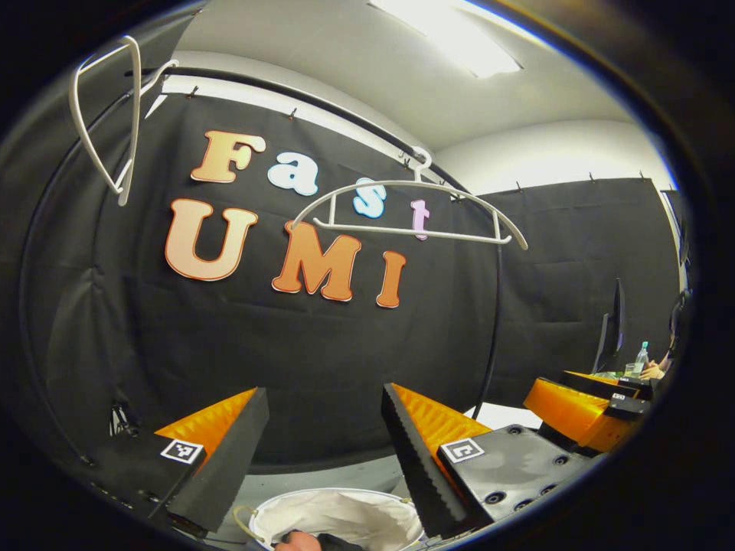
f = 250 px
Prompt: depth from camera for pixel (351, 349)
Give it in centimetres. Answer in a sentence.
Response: Measured from the camera, pixel (351, 349) is 100.2 cm away.

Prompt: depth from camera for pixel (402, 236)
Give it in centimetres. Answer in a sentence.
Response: Measured from the camera, pixel (402, 236) is 125.7 cm away.

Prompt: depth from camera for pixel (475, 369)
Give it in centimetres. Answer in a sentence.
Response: Measured from the camera, pixel (475, 369) is 129.7 cm away.

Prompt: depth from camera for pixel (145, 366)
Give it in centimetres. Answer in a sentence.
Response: Measured from the camera, pixel (145, 366) is 55.9 cm away.

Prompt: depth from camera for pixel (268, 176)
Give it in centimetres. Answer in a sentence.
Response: Measured from the camera, pixel (268, 176) is 81.8 cm away.

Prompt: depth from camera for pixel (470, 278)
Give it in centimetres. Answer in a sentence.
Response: Measured from the camera, pixel (470, 278) is 146.0 cm away.

